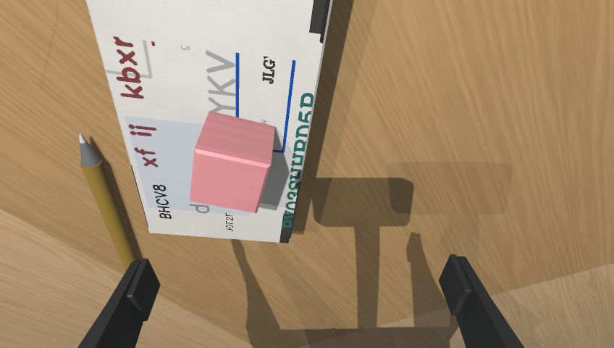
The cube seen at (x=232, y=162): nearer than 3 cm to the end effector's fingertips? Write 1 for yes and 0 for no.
0
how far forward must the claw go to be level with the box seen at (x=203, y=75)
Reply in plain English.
For the fingertips to be even with the box seen at (x=203, y=75), the arm must advance 3.3 cm.
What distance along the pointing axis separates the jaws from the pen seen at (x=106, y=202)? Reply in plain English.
To be level with the pen seen at (x=106, y=202), the gripper must still advance 6.5 cm.
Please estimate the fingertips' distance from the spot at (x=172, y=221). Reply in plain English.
The spot at (x=172, y=221) lies roughly 7.2 cm from the fingertips.
